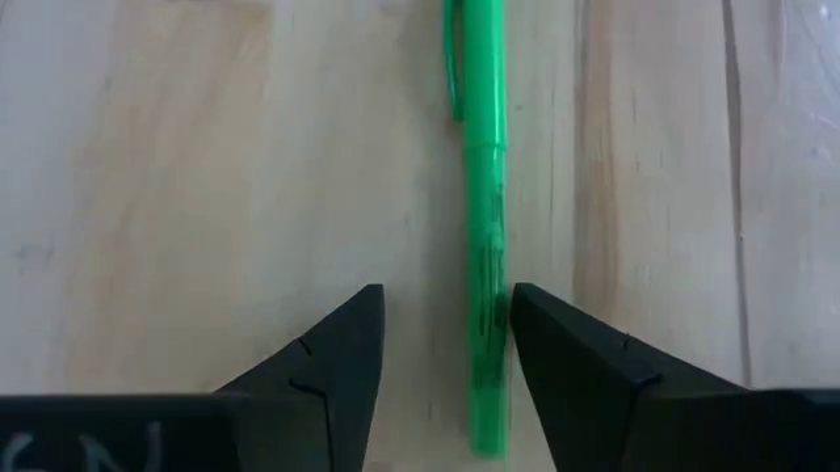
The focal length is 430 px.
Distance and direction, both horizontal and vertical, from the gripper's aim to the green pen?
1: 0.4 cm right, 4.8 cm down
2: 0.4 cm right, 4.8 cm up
2
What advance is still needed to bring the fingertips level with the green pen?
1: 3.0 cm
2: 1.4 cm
2
